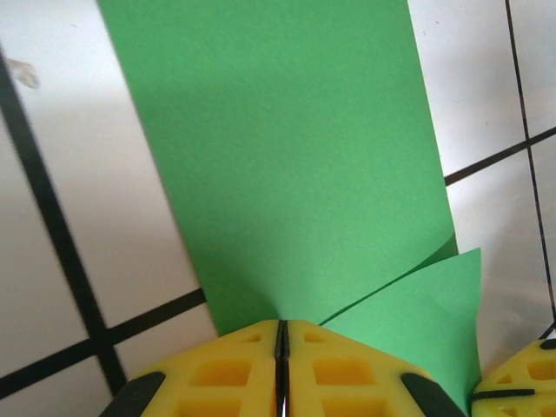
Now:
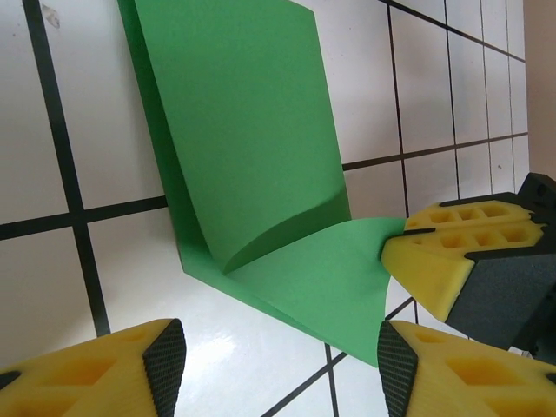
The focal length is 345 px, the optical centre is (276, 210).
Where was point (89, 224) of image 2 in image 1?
[116, 346]
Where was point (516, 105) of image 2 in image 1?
out of view
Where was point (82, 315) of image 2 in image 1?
out of view
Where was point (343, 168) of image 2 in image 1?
[452, 179]
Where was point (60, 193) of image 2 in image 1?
[72, 315]
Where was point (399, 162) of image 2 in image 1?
[525, 151]
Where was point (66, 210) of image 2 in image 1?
[84, 336]
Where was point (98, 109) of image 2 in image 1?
[108, 188]
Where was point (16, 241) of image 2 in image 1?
[22, 394]
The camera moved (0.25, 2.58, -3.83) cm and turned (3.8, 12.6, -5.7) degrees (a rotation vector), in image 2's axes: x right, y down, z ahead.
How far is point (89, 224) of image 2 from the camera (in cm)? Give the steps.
Match in image 1: (116, 346)
Lens distortion: small
With the camera's turn undone = (116, 346) rotated by (-3.8, -12.6, 5.7) degrees = (-13, 372)
Parallax in y = 372 - 224 = 148 px
Pixels from centre = 372 - 210 = 162 px
Depth = (focal length · move down - pixels from centre · move ahead) / parallax = (345 · 2.58 - 162 · (-3.83)) / 148 = (890.1 - (-620.46)) / 148 = 1510.56 / 148 = 10.2 cm
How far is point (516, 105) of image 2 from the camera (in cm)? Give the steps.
Match in image 1: out of view, so can't triangulate
Estimated depth ≈ 44.8 cm
